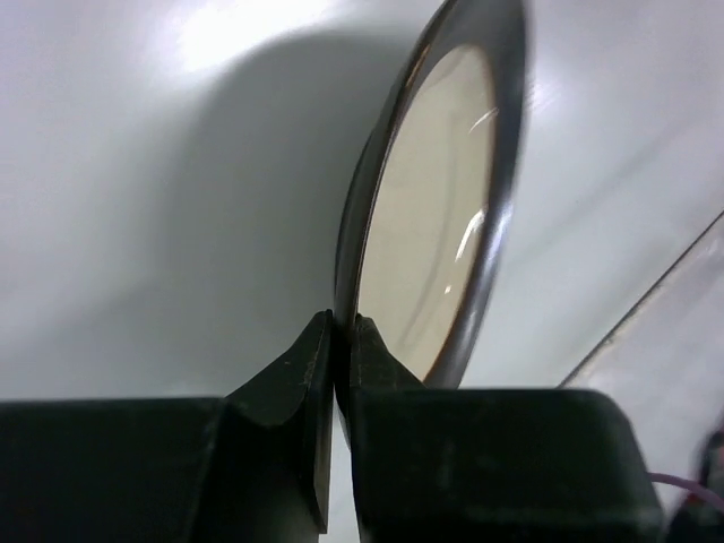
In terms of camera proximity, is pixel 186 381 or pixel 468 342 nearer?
pixel 186 381

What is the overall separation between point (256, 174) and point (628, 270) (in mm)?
397

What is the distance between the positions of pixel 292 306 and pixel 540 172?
8.00 inches

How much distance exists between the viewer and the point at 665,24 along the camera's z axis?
352 millimetres

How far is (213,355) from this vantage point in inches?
8.43

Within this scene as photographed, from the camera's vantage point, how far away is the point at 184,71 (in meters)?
0.173

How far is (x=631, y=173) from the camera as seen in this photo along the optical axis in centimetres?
38.9

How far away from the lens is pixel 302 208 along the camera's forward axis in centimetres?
21.9

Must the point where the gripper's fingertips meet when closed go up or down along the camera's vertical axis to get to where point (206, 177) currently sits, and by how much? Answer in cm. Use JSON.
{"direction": "up", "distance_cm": 5.9}

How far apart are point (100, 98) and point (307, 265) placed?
4.45 inches

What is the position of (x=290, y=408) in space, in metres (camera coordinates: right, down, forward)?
(-0.013, 0.023, 0.073)

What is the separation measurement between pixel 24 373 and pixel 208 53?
5.74 inches

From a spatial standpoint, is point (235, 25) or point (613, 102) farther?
point (613, 102)

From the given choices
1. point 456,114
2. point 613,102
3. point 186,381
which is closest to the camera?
point 186,381

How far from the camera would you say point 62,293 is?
6.74 inches

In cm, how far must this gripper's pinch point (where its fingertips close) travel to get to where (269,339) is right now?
9.2

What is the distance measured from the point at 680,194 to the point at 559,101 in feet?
0.823

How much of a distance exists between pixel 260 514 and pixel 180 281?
0.523 ft

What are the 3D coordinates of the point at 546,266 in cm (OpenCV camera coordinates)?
(14.5, -0.4, 35.4)

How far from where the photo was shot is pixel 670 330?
0.539m

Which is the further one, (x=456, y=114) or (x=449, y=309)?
(x=449, y=309)

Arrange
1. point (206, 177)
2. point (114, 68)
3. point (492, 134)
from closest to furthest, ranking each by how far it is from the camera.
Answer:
1. point (114, 68)
2. point (206, 177)
3. point (492, 134)

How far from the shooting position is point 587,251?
1.259 ft

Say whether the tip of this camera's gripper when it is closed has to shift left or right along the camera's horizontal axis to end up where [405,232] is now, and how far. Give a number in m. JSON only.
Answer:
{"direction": "right", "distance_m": 0.026}

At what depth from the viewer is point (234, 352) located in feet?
0.723

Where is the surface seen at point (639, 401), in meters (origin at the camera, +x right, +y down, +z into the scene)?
(0.341, 0.161, 0.548)

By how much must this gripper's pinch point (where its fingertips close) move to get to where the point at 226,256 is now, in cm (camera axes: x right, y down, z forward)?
(-5.8, -2.6, 5.5)
